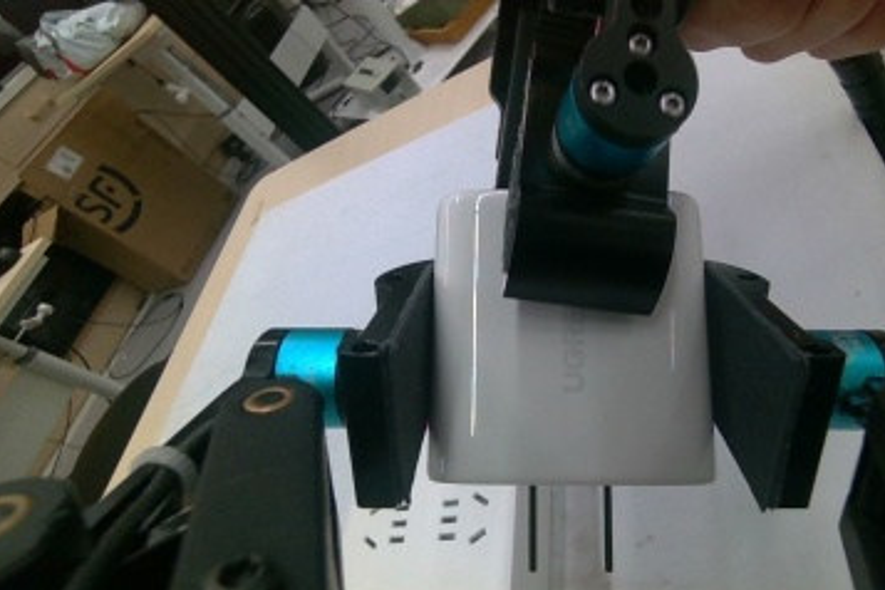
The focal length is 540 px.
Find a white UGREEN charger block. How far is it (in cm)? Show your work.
Position in the image: (573, 397)
Endpoints: (436, 337), (704, 340)
Size in the image = √((704 − 436)² + (340 − 337)²) = 268 px
Actual size ≈ 4.7 cm
Depth = focal length × actual size ÷ size in the image = 540 × 4.7 ÷ 268 = 9.5 cm
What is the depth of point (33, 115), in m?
2.160
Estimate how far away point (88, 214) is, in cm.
202.9
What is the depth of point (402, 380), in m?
0.078
